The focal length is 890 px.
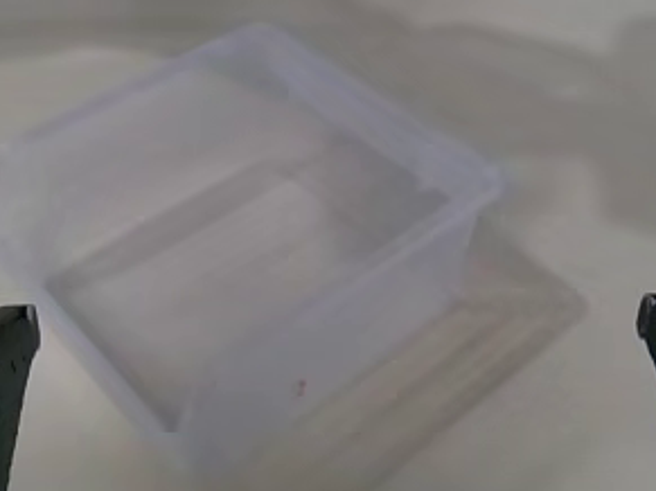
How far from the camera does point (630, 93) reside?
32.3cm

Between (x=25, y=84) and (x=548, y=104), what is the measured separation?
0.613ft

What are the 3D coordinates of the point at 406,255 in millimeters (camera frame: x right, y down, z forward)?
(20, 2, 231)

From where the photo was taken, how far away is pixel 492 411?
9.13 inches

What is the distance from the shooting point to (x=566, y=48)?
34.1 cm

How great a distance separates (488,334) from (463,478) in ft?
0.152

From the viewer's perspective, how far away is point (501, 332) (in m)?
0.250

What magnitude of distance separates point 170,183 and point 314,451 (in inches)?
4.21

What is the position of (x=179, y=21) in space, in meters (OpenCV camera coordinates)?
(-0.059, -0.088, 0.348)

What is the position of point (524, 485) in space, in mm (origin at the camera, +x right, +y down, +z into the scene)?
(46, 56, 215)

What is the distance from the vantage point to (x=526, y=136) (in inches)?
12.02

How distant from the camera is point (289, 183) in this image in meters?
0.288

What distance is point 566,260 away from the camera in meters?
0.268

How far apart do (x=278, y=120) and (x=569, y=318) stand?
0.118m

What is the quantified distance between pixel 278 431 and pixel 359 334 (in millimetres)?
33

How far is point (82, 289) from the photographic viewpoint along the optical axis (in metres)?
0.256

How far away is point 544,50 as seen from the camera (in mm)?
340
